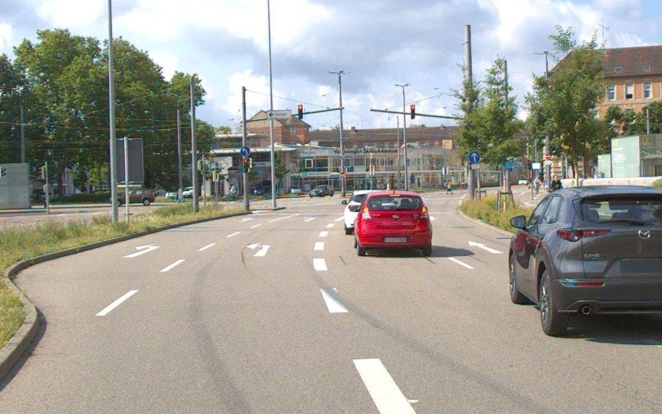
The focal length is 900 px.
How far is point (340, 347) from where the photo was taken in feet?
28.9

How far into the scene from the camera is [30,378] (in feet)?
25.3

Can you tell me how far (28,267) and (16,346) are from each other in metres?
10.3

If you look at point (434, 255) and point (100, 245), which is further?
point (100, 245)

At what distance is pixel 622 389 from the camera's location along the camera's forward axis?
268 inches

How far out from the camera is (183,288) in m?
14.3

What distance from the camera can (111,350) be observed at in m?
8.95

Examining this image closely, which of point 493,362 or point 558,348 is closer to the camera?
point 493,362

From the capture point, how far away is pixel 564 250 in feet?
28.2

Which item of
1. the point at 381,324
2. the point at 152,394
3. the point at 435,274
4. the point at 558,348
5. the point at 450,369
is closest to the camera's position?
the point at 152,394

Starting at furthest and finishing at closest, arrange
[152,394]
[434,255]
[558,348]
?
[434,255], [558,348], [152,394]

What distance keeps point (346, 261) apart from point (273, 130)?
141 ft

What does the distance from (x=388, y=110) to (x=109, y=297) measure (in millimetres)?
42760

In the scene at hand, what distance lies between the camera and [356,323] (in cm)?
1039

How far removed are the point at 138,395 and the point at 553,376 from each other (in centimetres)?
330

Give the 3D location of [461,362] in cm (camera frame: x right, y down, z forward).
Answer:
(117, 133, 800)

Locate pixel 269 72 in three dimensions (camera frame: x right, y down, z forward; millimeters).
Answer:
(-4206, -8851, 61936)

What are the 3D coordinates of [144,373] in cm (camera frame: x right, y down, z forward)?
(-159, 136, 782)

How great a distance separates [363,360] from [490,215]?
28.4m

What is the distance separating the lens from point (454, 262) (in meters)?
18.6

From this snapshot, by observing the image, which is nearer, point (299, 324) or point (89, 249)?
point (299, 324)

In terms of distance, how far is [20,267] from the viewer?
58.7 feet

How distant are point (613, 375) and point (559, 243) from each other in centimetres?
154
